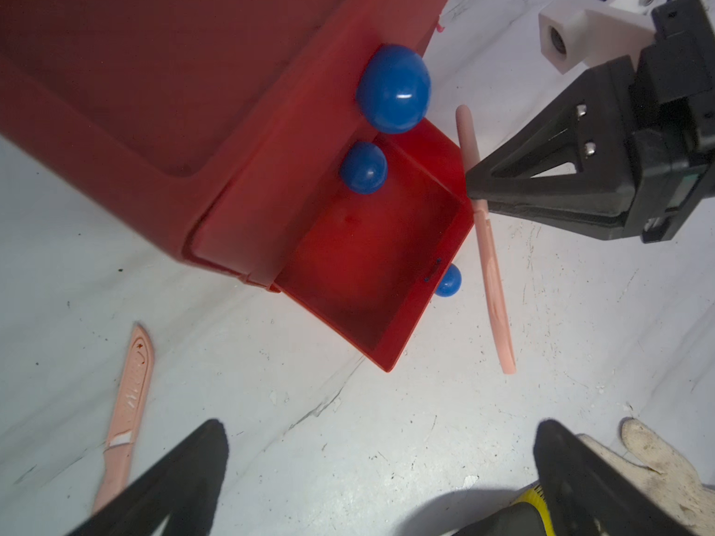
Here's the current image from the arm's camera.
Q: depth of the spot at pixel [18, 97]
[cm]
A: About 7.8 centimetres
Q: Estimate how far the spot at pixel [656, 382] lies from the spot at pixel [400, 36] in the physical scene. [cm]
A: About 43.8 centimetres
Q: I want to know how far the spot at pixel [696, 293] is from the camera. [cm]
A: About 35.2 centimetres
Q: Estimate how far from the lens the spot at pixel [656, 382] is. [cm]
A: About 33.1 centimetres
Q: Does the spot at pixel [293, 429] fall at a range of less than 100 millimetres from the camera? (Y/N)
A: N
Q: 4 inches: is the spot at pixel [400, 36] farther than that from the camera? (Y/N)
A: Y
